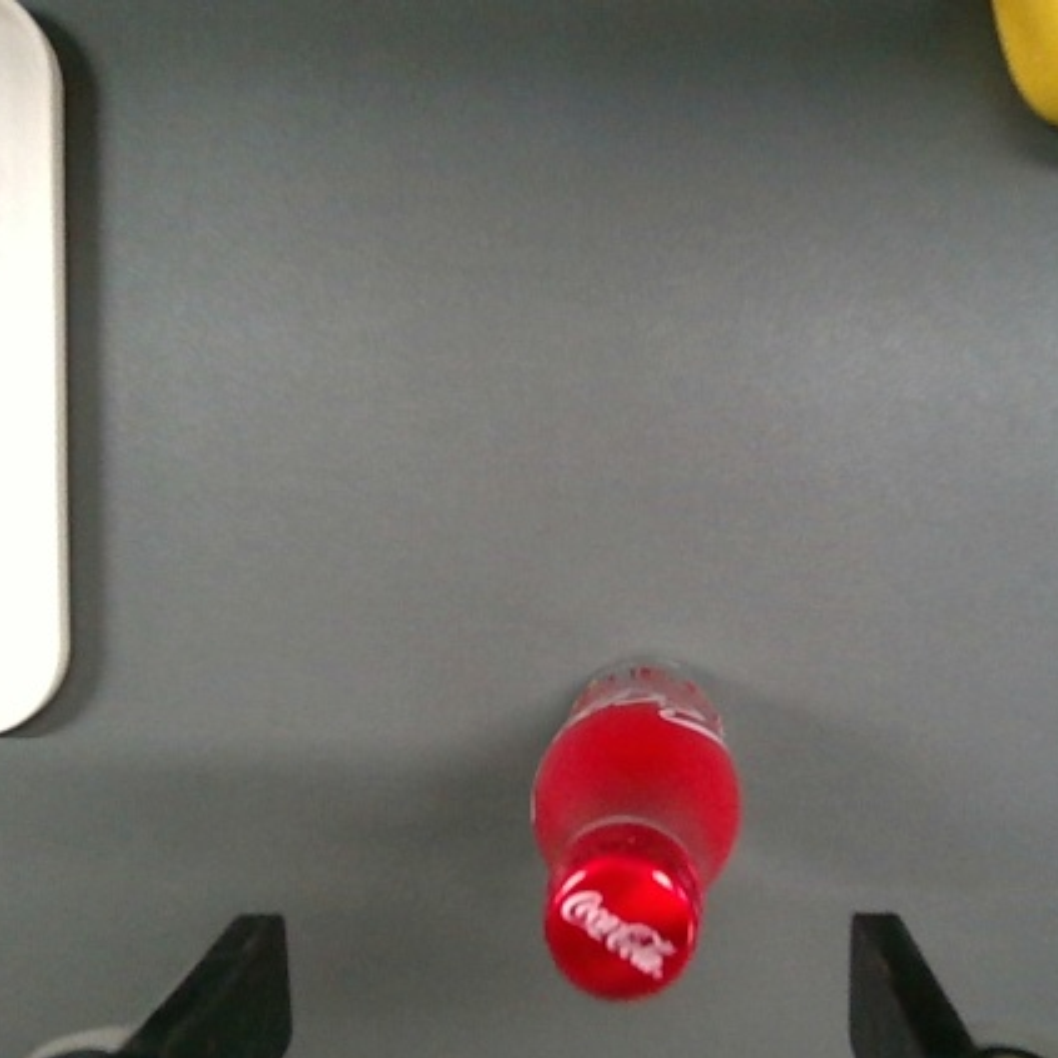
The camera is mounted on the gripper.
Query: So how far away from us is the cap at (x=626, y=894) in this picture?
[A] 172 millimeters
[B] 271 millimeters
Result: A
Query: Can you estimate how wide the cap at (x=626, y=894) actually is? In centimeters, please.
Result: 2.7 centimeters
